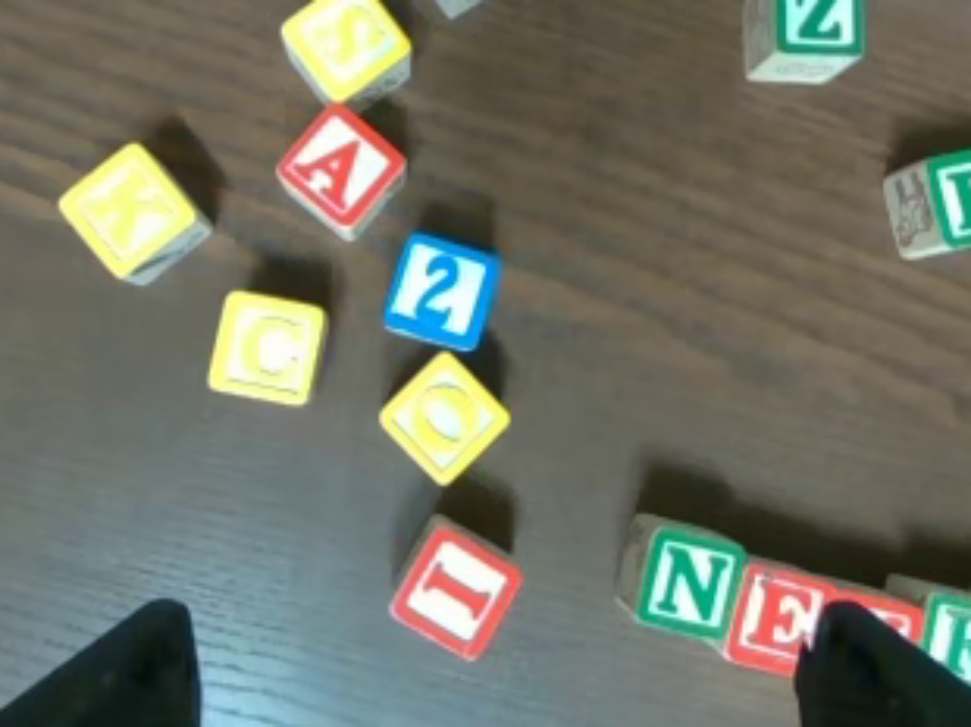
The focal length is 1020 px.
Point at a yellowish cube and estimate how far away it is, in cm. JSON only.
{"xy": [133, 217], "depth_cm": 30.2}
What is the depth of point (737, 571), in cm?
31.0
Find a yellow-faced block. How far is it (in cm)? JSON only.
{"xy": [446, 421], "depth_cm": 30.7}
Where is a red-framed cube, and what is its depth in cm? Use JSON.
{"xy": [342, 170], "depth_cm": 30.9}
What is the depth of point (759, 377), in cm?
34.8
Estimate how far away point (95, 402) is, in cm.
32.6
